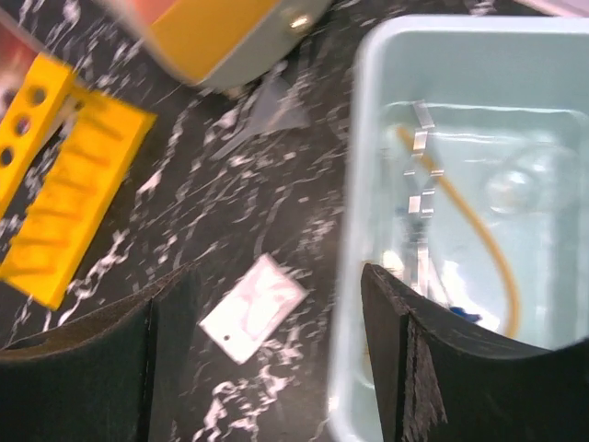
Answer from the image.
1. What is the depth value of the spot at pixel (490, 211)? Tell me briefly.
Roughly 377 mm.
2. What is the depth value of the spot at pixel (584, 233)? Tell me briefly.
Roughly 340 mm.
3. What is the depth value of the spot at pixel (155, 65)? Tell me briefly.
Roughly 454 mm.
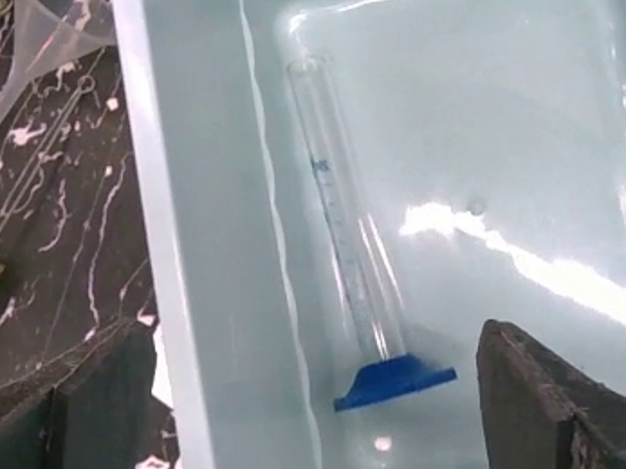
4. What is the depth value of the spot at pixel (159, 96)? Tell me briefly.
Roughly 264 mm.
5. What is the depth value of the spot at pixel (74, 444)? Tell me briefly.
Roughly 108 mm.
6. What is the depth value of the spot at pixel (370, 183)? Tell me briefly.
Roughly 386 mm.
